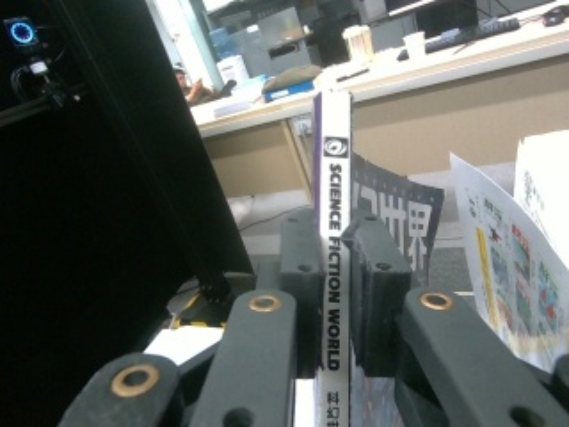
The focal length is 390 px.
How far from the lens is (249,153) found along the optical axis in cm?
176.8

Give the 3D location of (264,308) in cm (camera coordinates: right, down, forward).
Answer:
(-0.4, 1.7, 6.9)

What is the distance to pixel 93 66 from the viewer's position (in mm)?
1275

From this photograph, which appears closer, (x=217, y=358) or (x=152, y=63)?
(x=217, y=358)

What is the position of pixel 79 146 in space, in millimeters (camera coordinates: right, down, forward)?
(-711, -231, 1351)

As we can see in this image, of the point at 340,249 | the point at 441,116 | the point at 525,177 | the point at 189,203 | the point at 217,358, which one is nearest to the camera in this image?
the point at 217,358

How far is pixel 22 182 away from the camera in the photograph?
1197 millimetres

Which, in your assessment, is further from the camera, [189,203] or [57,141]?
[189,203]

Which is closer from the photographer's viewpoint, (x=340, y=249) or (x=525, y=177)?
(x=340, y=249)

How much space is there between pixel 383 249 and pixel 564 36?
1401mm

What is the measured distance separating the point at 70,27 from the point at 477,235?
1.379 metres

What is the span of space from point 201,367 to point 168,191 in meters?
1.534

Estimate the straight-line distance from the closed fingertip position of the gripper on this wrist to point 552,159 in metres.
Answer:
0.172

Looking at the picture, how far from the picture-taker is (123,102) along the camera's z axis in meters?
1.367

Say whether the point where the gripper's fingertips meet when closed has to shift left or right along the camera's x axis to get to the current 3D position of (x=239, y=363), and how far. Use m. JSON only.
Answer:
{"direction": "left", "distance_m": 0.018}

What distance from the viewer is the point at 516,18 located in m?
1.389

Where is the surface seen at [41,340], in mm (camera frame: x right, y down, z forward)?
(-770, 404, 1235)

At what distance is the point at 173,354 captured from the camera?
23.14 inches

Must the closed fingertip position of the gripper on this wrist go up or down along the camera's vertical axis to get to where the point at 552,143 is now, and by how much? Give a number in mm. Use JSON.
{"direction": "up", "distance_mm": 48}

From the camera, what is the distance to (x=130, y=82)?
4.362ft

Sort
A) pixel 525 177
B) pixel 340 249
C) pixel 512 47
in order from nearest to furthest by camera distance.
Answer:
pixel 340 249 → pixel 525 177 → pixel 512 47

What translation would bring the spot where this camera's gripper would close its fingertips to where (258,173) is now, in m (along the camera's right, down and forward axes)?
(-0.131, -0.193, 1.701)

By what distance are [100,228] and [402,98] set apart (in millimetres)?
1194

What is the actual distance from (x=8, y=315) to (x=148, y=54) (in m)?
0.911

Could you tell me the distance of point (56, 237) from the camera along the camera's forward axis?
1.284 meters

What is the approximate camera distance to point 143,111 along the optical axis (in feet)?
4.501

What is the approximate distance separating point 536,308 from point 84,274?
1449mm
